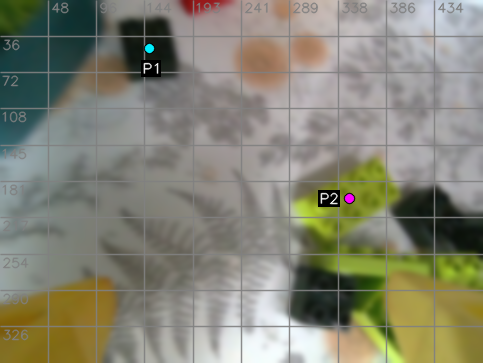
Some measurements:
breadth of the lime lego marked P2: 0.03 metres
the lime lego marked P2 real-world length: 0.07 metres
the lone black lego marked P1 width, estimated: 0.03 metres
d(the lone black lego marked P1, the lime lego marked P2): 0.15 metres
